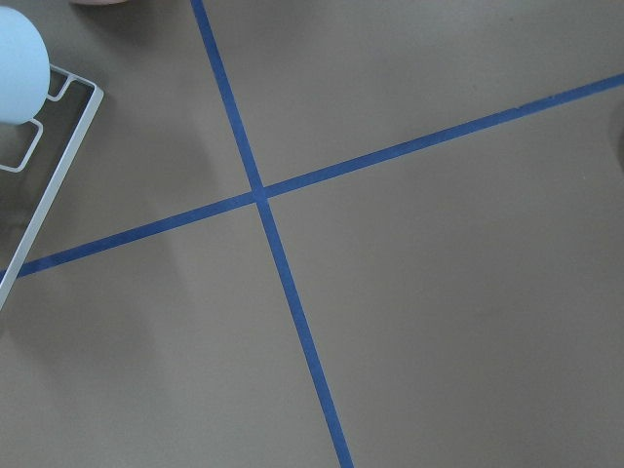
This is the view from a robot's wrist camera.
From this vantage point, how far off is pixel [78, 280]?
14.6 inches
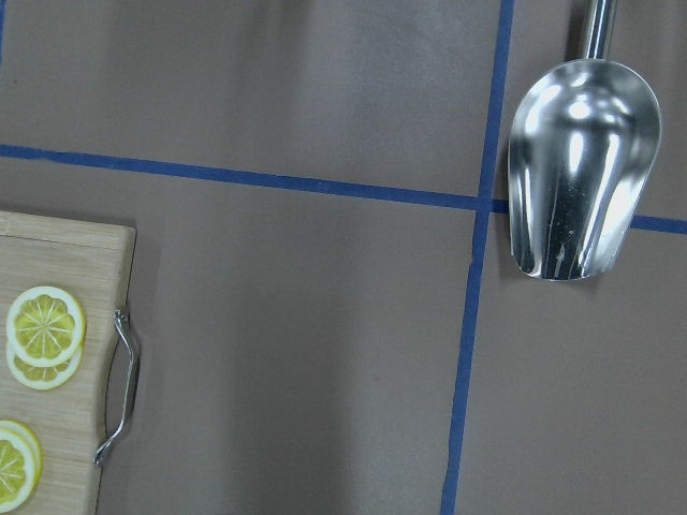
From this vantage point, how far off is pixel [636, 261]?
14.2 inches
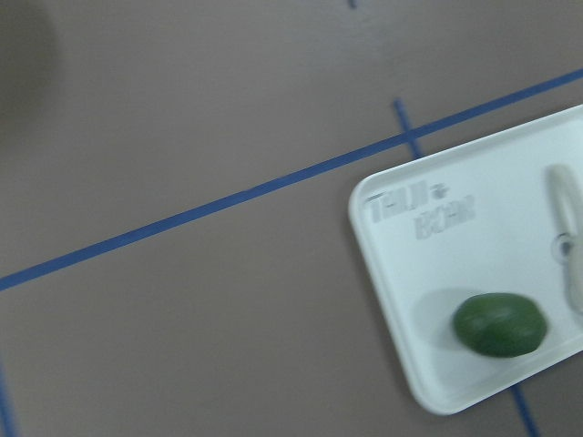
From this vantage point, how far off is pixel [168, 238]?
14.0 inches
